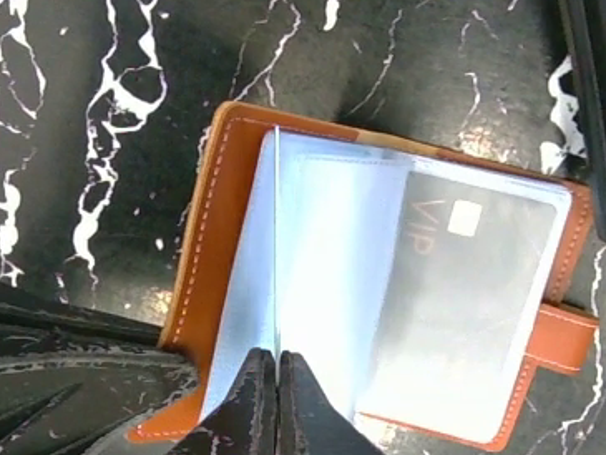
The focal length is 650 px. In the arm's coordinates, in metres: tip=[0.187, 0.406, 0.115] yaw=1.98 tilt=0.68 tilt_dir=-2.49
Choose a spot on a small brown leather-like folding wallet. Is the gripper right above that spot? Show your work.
Small brown leather-like folding wallet: pixel (563, 334)
Where the gripper would land: (336, 282)
Gap right in the picture ≈ 0.080 m
Gap up in the picture ≈ -0.013 m
Picture right, in the arm's axes = (cos(yaw), sin(yaw)) = (cos(1.98), sin(1.98)) = (-0.398, 0.917)
Picture up, in the arm's axes = (-sin(yaw), cos(yaw)) = (-0.917, -0.398)
Move = gap right · picture right + gap up · picture up = 0.080 · (-0.398, 0.917) + (-0.013) · (-0.917, -0.398) = (-0.020, 0.079) m
Goal = tip + move = (0.187, 0.406) + (-0.020, 0.079) = (0.167, 0.485) m
Distance to move = √((-0.020)² + 0.079²) = 0.081 m
Lined up (within 0.02 m)? 0.081 ≥ 0.02, so no
